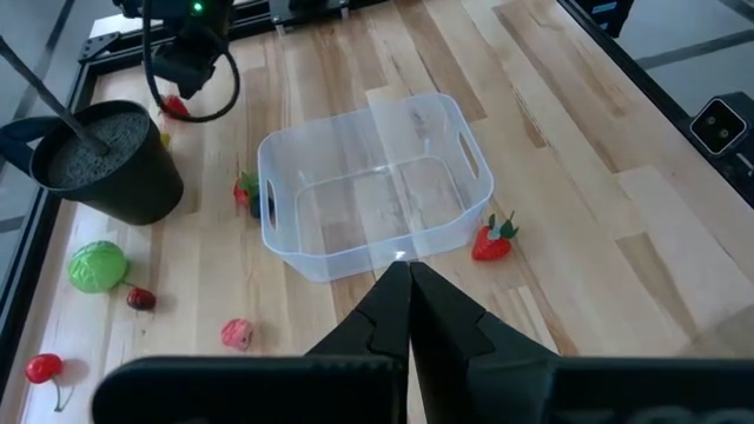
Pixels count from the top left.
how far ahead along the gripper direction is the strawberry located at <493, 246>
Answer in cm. ~22 centimeters.
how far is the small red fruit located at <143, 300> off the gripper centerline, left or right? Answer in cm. 24 centimeters left.
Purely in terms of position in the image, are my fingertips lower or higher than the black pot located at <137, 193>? Lower.
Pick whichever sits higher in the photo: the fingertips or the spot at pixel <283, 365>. The fingertips.
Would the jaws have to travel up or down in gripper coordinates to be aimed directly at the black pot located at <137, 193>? Down.
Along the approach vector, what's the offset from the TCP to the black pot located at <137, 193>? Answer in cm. ~27 centimeters.
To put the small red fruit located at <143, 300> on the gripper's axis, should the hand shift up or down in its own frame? Down.
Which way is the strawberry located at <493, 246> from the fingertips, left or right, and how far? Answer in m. 0.09 meters right.
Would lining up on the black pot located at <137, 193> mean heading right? No.
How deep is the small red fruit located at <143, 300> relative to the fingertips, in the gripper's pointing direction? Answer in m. ~0.22 meters.
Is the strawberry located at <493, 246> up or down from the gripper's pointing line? Down.
